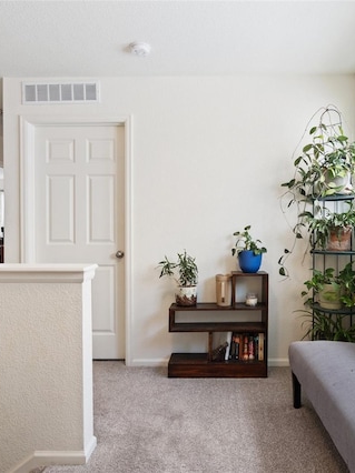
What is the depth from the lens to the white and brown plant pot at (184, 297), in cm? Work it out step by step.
Edge pixels: (175, 295), (197, 295)
Physical size across the line of sight ≈ 17.4 cm
Size in the image = 197 − 175 = 22 px
Focal length ≈ 320 px
Depth = focal length × physical size ÷ size in the image = 320 × 17.4 ÷ 22 = 253.1 cm
